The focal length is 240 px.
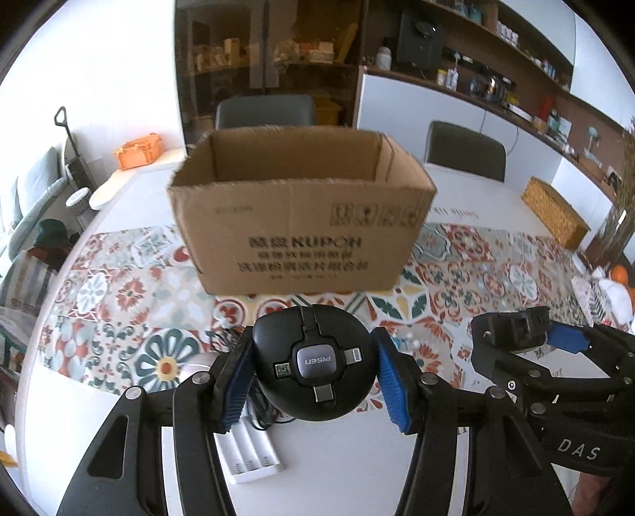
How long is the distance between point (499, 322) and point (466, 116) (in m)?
1.225

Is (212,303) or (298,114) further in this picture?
(298,114)

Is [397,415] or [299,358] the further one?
[299,358]

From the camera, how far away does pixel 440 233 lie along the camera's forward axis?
388 millimetres

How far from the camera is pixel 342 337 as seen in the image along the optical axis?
0.098m

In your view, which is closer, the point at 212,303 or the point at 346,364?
the point at 346,364

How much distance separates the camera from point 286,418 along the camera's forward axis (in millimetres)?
192

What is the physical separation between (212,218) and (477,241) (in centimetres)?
44.1

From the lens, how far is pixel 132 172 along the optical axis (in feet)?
3.489

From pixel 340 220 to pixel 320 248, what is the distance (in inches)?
1.50

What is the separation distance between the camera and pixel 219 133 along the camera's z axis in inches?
10.18

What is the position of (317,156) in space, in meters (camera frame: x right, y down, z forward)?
(0.003, -0.149, 0.296)

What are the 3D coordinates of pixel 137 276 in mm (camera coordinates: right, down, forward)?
(-259, 9, 287)

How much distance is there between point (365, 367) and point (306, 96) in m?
0.949

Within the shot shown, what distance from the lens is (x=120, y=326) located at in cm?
23.1

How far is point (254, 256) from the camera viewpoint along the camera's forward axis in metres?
0.235

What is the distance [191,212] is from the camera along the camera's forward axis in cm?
18.8

